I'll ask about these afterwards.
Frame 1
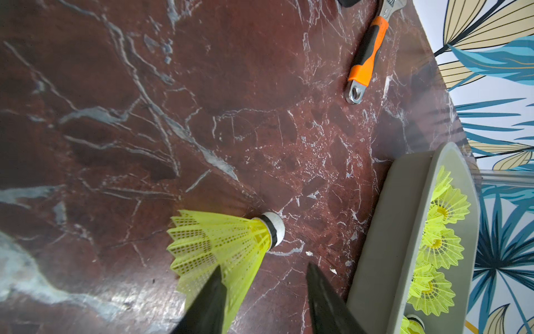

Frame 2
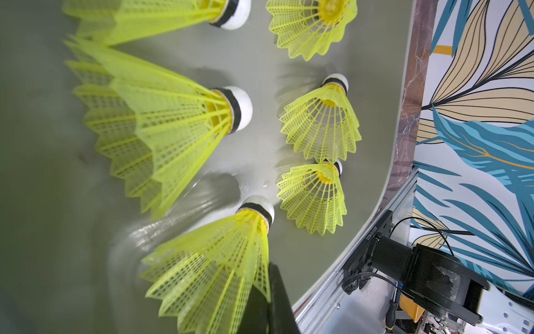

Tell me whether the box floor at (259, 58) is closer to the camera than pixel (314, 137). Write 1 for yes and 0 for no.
1

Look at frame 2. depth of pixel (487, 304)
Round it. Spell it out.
Twenty-five centimetres.

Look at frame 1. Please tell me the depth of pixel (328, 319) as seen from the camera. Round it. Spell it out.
Seven centimetres.

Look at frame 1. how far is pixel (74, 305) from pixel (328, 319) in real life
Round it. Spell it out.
Thirteen centimetres.

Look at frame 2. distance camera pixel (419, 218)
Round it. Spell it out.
Sixty-one centimetres.

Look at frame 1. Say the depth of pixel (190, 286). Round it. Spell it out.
Thirteen centimetres.

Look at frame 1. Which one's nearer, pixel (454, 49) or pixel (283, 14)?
Pixel (283, 14).

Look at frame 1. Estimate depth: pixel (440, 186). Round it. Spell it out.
Twenty-four centimetres.

